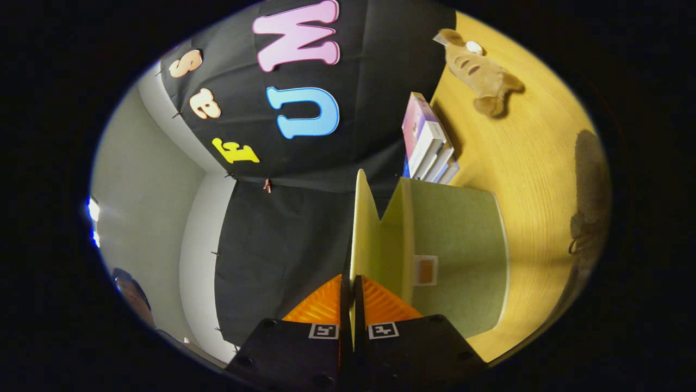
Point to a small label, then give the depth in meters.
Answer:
(425, 270), 0.165 meters

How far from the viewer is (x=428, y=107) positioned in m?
0.358

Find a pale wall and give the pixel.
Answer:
(157,218)

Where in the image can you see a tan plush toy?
(478, 71)

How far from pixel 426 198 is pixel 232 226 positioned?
1.449 metres

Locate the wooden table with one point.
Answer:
(522, 158)

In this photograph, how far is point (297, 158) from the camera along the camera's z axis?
39.96 inches

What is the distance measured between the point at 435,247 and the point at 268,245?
118.1 centimetres

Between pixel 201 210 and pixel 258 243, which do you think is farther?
pixel 201 210

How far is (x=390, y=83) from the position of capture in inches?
19.22

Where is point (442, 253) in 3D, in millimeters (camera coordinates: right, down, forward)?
(100, 65, 175)

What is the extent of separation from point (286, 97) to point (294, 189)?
80.7cm

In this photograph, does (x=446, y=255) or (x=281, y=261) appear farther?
(x=281, y=261)

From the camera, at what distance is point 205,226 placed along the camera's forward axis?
1.471m

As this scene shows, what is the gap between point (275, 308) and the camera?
916 millimetres

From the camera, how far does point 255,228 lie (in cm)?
116.5

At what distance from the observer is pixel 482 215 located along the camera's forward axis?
20.1 cm

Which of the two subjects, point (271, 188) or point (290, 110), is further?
point (271, 188)

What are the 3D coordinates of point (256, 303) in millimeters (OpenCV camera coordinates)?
(-671, 806, 925)

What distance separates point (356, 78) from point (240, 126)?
0.676 metres

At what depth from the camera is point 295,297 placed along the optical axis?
0.956 m
